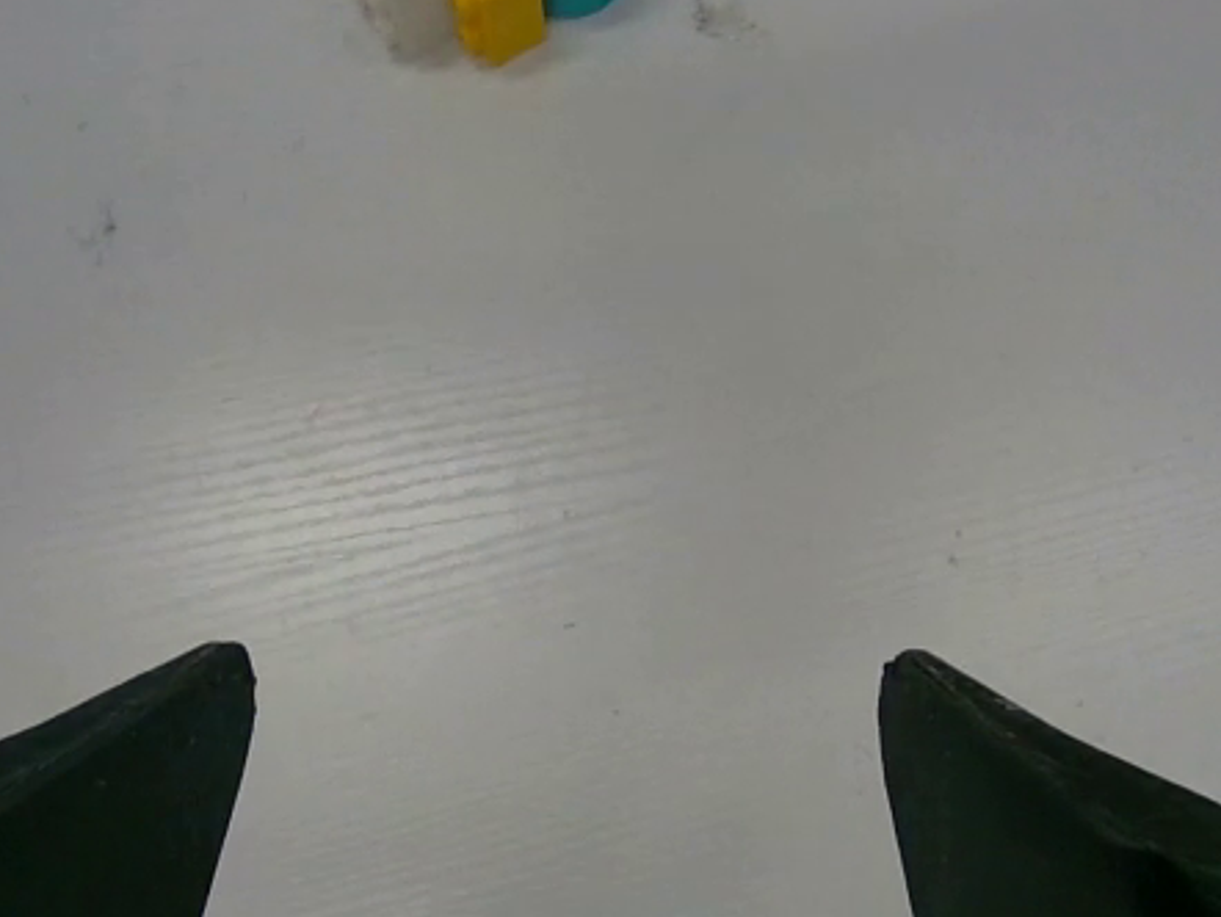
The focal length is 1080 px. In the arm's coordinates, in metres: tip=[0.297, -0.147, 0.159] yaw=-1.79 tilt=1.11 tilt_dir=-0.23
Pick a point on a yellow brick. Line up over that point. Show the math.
Yellow brick: at (501, 17)
Going straight down, the gripper lands at: (572, 728)
Offset right in the picture ~ -0.021 m
Offset up in the picture ~ 0.197 m
Picture right, in the arm's axes = (cos(yaw), sin(yaw)) = (cos(-1.79), sin(-1.79)) = (-0.217, -0.976)
Picture up, in the arm's axes = (-sin(yaw), cos(yaw)) = (0.976, -0.217)
Move = offset right * picture right + offset up * picture up = -0.021 * (-0.217, -0.976) + 0.197 * (0.976, -0.217) = (0.197, -0.022) m
Goal = tip + move = (0.297, -0.147) + (0.197, -0.022) = (0.494, -0.169) m
Length of the move = sqrt(0.197**2 + (-0.022)**2) = 0.198 m
Already lined up (within 0.02 m)? 0.198 >= 0.02, so no
